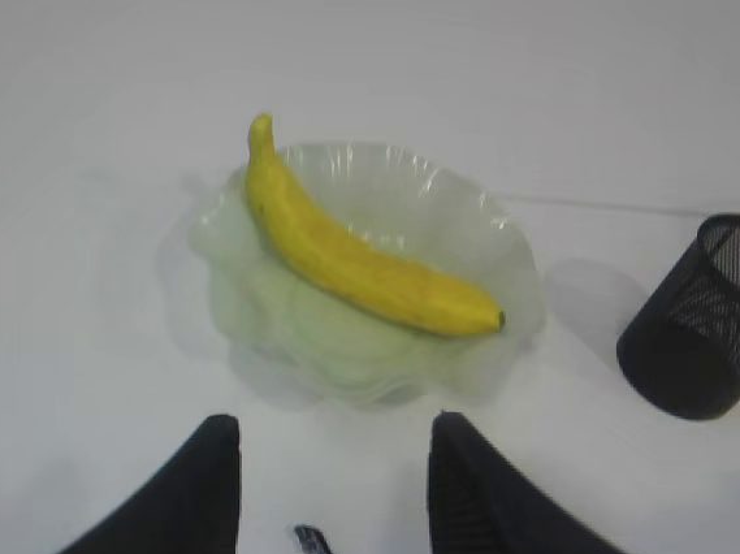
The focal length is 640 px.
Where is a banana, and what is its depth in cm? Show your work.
Location: (403, 291)
Opposite edges: (248, 165), (456, 334)
Size in pixels = sqrt((456 - 248)**2 + (334 - 165)**2) = 268 px
Real size ~ 17.3 cm
Depth = focal length * real size / size in pixels = 640 * 17.3 / 268 = 41.3 cm
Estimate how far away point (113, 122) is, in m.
0.541
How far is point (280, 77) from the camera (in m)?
0.623
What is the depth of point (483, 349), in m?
0.388
